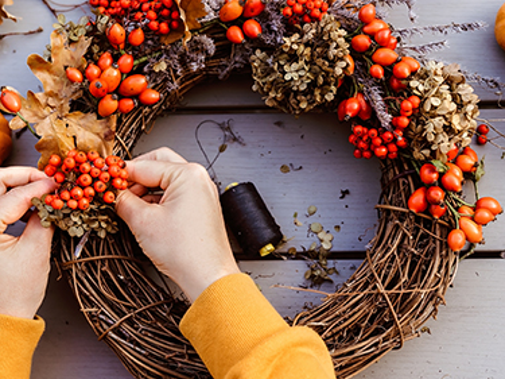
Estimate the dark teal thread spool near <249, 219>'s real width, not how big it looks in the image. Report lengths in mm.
36 millimeters

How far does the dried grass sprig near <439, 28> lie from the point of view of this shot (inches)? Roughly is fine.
19 inches

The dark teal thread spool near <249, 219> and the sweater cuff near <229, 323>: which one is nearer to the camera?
the sweater cuff

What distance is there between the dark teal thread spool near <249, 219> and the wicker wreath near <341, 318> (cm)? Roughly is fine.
11 centimeters

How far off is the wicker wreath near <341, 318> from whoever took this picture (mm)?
473 millimeters

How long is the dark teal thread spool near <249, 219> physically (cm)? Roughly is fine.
7 centimeters

